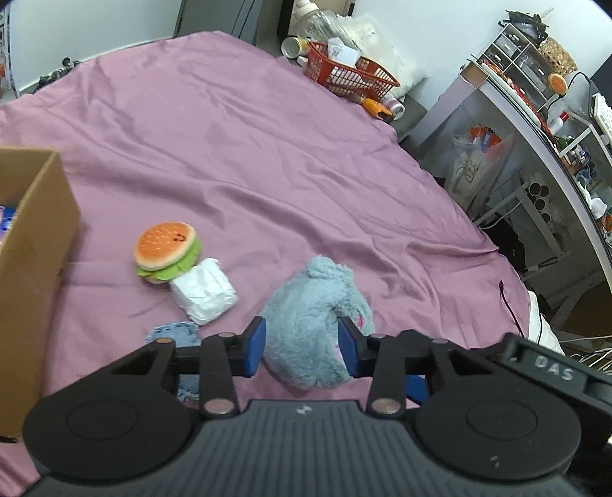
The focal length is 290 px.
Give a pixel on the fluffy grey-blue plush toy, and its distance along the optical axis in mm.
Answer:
(318, 306), 179 mm

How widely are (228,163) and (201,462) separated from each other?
0.29 metres

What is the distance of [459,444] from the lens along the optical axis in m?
0.04

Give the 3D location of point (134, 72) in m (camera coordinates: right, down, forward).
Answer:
(-0.256, -0.278, 0.310)

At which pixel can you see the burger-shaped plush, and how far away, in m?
(166, 249), 0.186 m

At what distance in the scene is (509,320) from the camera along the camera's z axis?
36.9cm

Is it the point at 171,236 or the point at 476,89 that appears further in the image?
the point at 476,89

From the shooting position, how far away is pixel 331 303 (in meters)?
0.18

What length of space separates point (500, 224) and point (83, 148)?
1063mm

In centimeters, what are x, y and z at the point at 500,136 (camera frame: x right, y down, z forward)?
(55.4, -33.3, 60.6)

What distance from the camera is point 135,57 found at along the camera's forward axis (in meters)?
0.33

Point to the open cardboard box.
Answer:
[34, 245]

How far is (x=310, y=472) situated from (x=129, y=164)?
0.29 m

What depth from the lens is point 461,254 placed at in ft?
1.22

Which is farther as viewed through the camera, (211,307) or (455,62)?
(455,62)

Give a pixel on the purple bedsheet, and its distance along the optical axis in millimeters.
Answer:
(268,153), 322 millimeters

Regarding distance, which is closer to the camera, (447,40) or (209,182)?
(209,182)

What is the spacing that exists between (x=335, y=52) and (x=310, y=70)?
0.07 m

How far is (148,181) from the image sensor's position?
235 mm

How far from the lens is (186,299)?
18.6 cm

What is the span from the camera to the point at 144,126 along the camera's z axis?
0.900 feet
